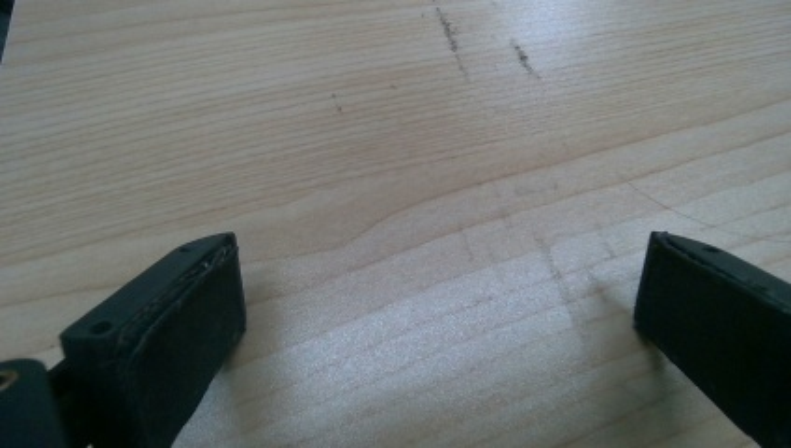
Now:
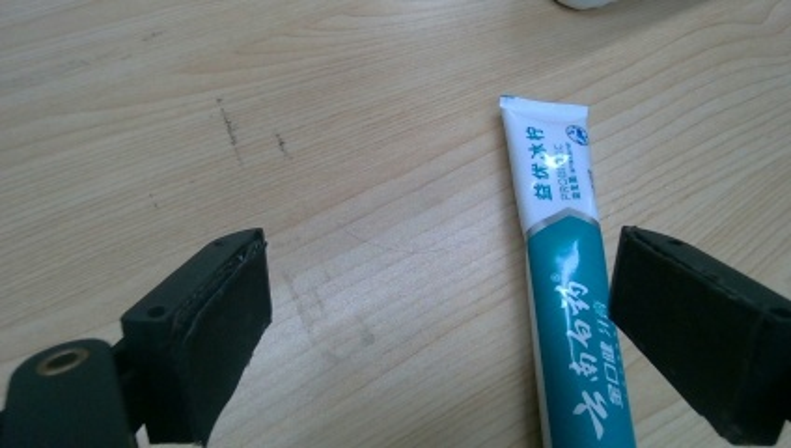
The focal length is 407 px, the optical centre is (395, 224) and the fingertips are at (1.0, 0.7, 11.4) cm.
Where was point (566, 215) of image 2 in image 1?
out of view
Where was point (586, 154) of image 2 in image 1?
out of view
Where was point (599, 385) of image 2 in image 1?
out of view
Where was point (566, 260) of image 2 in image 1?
out of view
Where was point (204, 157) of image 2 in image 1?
[412, 60]
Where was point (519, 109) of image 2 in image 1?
out of view
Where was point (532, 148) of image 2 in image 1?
out of view
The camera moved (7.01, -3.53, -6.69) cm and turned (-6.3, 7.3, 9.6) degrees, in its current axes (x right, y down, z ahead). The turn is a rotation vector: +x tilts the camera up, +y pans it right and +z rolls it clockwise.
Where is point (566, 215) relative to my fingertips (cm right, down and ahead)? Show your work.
Match in image 1: out of view, so can't triangulate
Estimated depth ≈ 17.2 cm
Right of the camera = (x - centre x) · depth / focal length = (566 - 395) · 17.2 / 407 = 7.2 cm
Down from the camera = (y - centre y) · depth / focal length = (215 - 224) · 17.2 / 407 = -0.4 cm
From the fingertips = (right, down, depth) - fingertips = (7.2, -0.4, 17.2) - (1.0, 0.7, 11.4) = (6.2, -1.1, 5.8) cm
If I closed now, would that point be between the fingertips? no
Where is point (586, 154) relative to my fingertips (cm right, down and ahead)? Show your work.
Match in image 1: out of view, so can't triangulate
Estimated depth ≈ 18.7 cm
Right of the camera = (x - centre x) · depth / focal length = (586 - 395) · 18.7 / 407 = 8.8 cm
Down from the camera = (y - centre y) · depth / focal length = (154 - 224) · 18.7 / 407 = -3.2 cm
From the fingertips = (right, down, depth) - fingertips = (8.8, -3.2, 18.7) - (1.0, 0.7, 11.4) = (7.8, -3.9, 7.3) cm
If I closed now, would that point be between the fingertips? no
